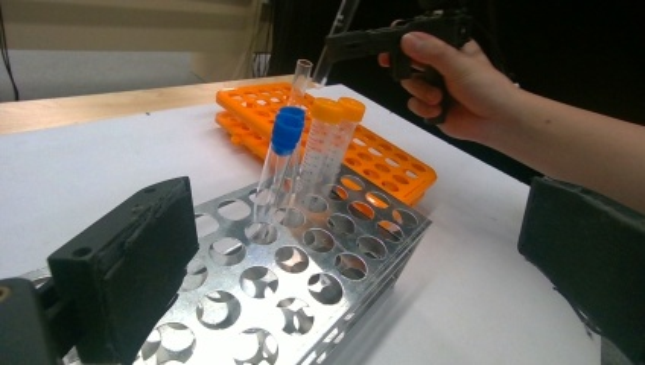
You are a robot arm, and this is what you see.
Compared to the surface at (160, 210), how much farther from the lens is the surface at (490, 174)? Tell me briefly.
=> Roughly 44 cm farther from the camera.
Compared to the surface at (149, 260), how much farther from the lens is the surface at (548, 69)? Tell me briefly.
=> Roughly 86 cm farther from the camera.
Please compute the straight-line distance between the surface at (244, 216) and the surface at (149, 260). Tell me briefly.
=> ~13 cm
